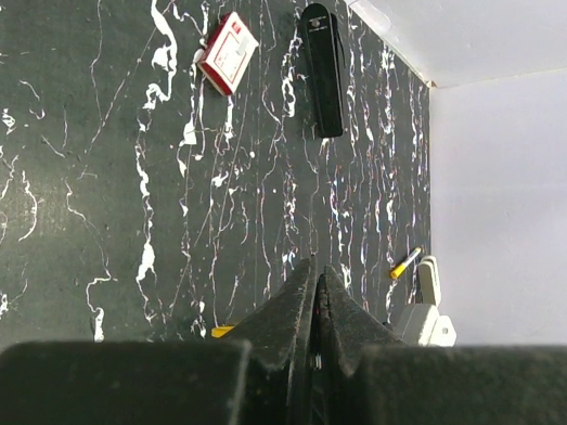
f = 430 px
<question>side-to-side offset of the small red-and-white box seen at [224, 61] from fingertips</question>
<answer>Left: 8.3 centimetres.</answer>
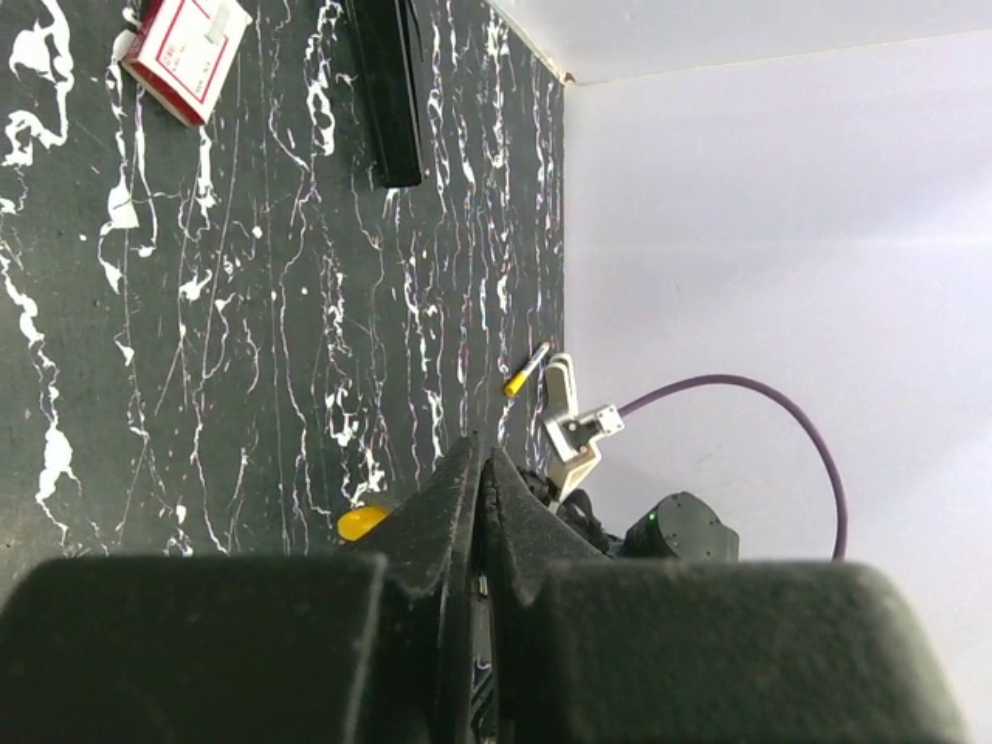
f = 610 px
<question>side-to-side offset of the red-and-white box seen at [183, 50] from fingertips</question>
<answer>Left: 13.7 centimetres.</answer>
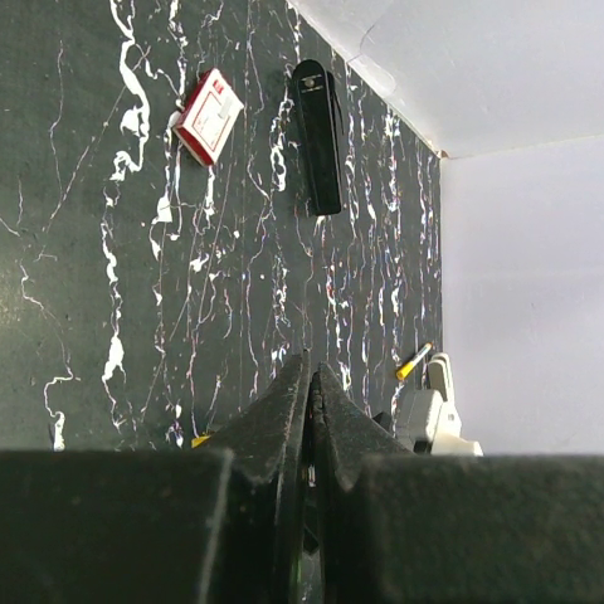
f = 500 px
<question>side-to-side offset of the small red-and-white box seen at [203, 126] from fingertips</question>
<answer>Left: 8.3 centimetres.</answer>
